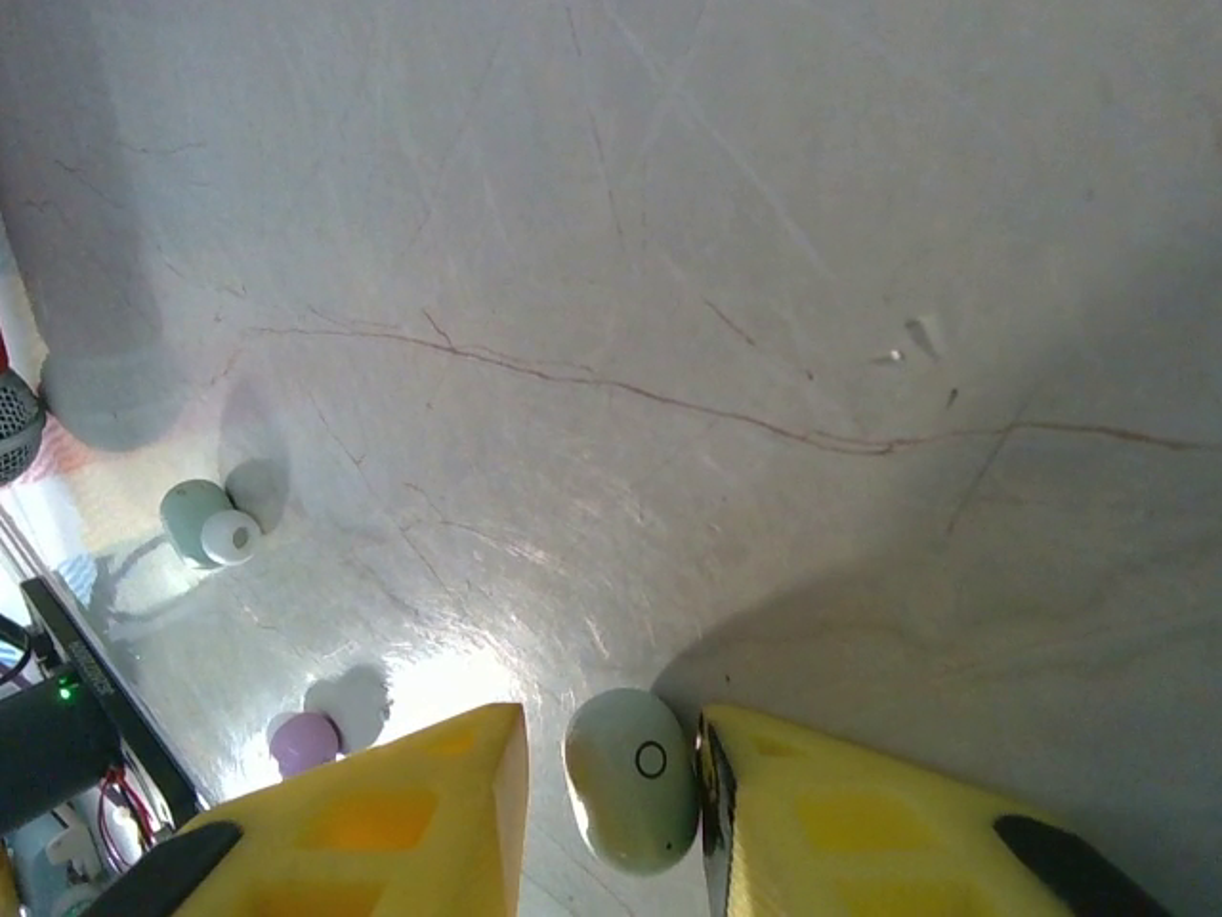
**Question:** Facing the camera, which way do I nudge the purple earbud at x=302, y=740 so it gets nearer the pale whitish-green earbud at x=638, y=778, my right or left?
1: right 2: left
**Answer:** 2

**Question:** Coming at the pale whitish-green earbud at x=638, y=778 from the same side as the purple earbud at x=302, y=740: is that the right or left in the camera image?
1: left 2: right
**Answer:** 1

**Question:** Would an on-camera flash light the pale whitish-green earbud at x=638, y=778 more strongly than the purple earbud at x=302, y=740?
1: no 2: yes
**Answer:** 2

